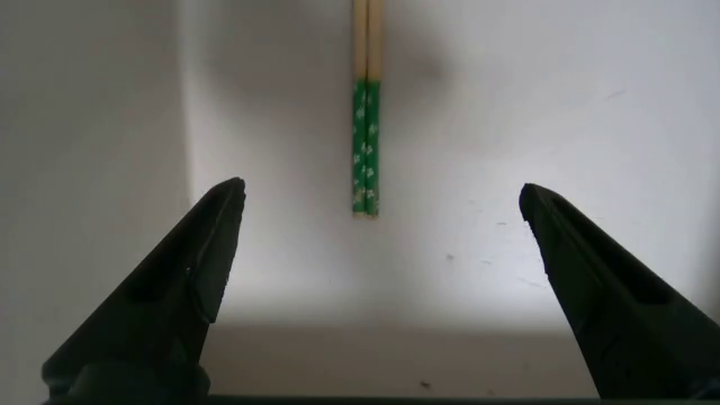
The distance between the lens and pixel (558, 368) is 24.2cm.
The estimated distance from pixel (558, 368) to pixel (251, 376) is 20.1cm.
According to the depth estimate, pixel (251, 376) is 24.6cm from the camera.
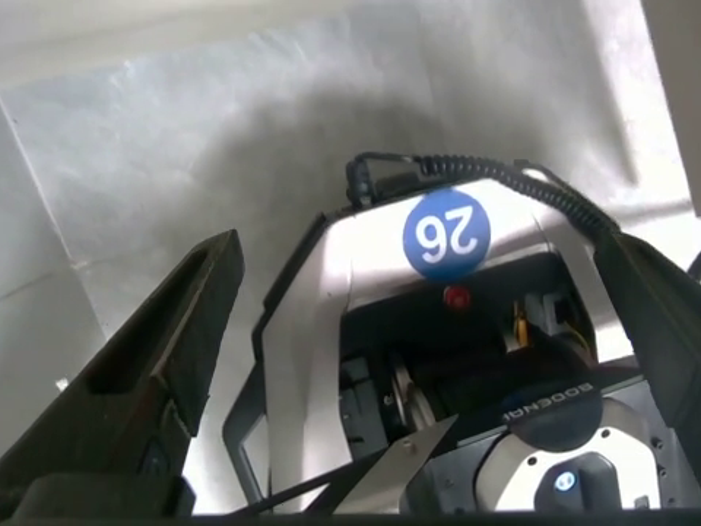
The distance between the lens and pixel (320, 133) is 70.0cm.
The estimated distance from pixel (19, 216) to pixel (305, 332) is 39.6cm.
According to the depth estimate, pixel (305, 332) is 51.3cm from the camera.
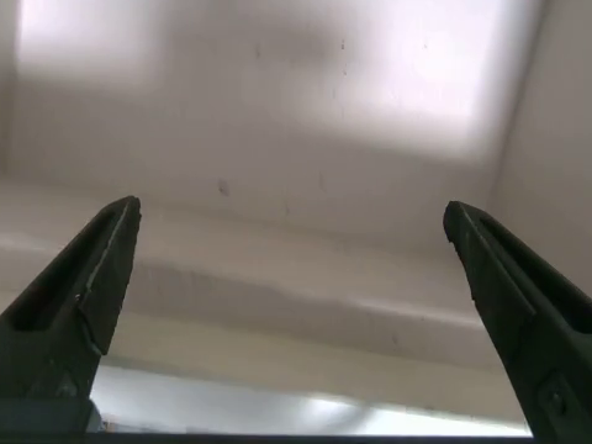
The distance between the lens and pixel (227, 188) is 27.4cm.
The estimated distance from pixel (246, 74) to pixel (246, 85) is 0.7cm.
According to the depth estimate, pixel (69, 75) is 25.2cm from the camera.
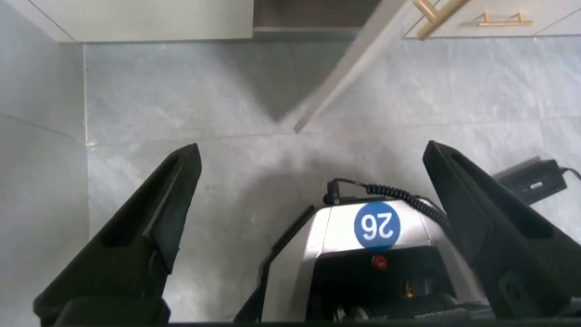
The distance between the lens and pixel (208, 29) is 70.2cm.
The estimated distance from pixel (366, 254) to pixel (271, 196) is 34.7cm.
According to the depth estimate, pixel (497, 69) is 96.7cm from the camera.
